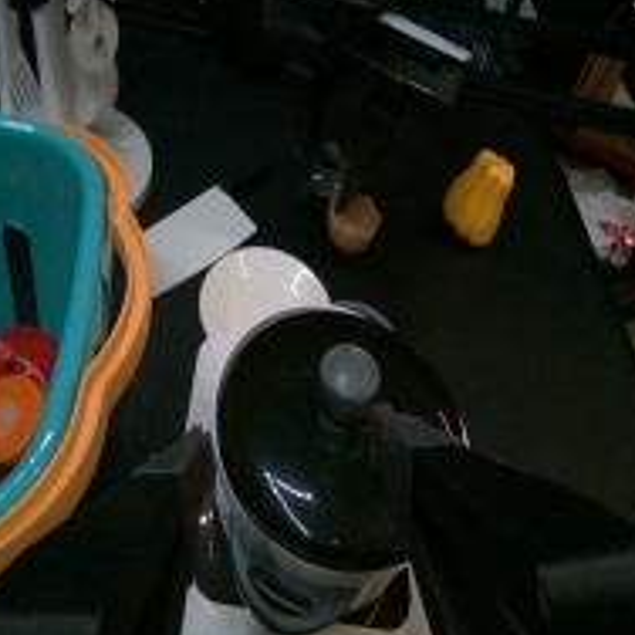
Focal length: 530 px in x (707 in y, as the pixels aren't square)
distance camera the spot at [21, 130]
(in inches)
about 10.3 in
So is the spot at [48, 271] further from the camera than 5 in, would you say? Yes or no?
yes
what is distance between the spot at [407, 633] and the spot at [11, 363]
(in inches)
about 9.2 in
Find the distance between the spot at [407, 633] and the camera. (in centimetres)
about 27.2 cm
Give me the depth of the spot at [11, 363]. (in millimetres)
about 268 mm
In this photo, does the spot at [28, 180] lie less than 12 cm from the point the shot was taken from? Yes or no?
no
